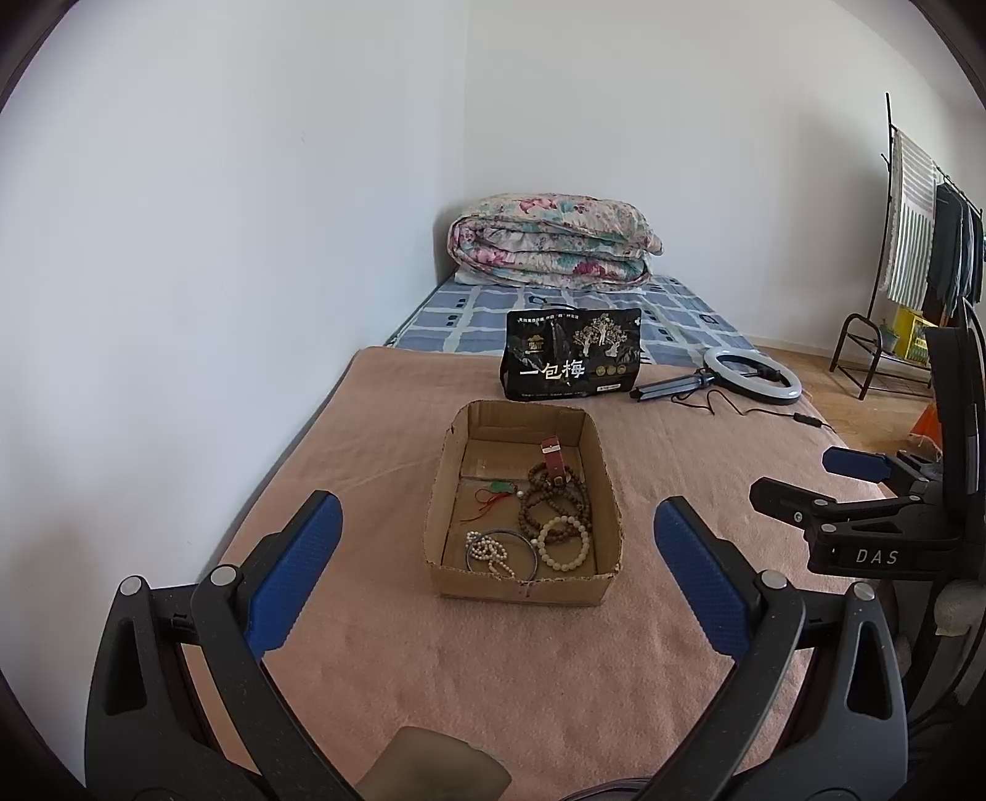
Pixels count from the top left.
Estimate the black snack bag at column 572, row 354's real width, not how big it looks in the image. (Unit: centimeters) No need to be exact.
15 centimeters

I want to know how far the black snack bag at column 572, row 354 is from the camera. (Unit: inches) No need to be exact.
24 inches

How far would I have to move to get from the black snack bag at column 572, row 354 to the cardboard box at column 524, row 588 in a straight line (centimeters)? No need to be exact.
41 centimeters

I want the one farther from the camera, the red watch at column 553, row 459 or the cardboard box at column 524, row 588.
The red watch

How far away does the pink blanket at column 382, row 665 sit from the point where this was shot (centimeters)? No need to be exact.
25 centimeters

